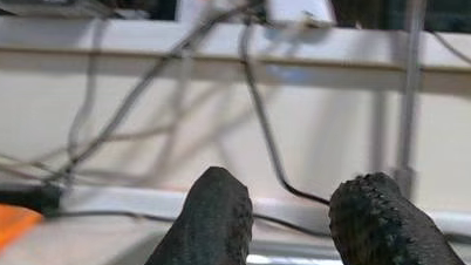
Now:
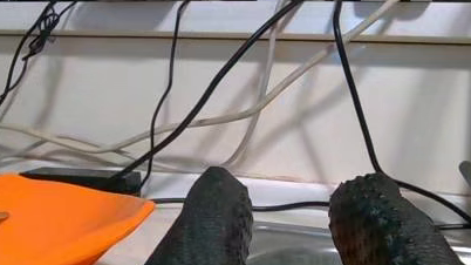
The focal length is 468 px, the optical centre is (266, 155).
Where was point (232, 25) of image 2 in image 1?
[148, 43]
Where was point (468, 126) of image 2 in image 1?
[369, 141]
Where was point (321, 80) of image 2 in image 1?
[237, 97]
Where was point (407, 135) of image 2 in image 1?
[315, 149]
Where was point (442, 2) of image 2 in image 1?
[343, 28]
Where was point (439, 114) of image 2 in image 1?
[344, 130]
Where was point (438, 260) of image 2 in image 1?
on the gripper
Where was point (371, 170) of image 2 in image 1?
[283, 182]
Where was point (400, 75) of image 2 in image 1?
[308, 94]
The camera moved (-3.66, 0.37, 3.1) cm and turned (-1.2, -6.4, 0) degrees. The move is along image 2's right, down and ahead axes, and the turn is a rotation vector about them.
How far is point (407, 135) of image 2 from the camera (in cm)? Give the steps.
Same point in image 1: (315, 149)
Lens distortion: small
With the camera's turn undone = (315, 149) rotated by (1.2, 6.4, 0) degrees = (369, 139)
Parallax in x = 369 - 407 = -38 px
Pixels from centre = 369 - 266 = 103 px
Depth = (focal length × move right - pixels from centre × move ahead) / parallax = (468 × (-3.66) - 103 × 3.1) / (-38) = (-1712.88 - 319.3) / (-38) = -2032.18 / (-38) = 53.5 cm
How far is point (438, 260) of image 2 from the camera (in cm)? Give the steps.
Same point in image 1: it moves with the camera, so can't triangulate
Depth ≈ 6.7 cm
